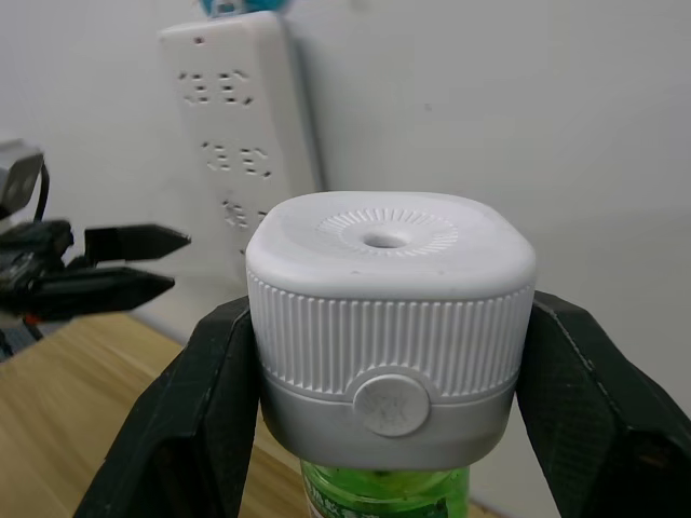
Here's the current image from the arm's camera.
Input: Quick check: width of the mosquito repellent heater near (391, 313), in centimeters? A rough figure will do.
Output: 5 centimeters
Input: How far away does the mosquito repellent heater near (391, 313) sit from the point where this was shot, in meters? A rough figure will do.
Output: 0.07 meters
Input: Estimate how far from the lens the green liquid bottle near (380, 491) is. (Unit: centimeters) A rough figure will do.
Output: 8 centimeters
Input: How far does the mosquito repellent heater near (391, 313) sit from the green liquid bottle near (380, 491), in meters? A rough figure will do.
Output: 0.04 meters
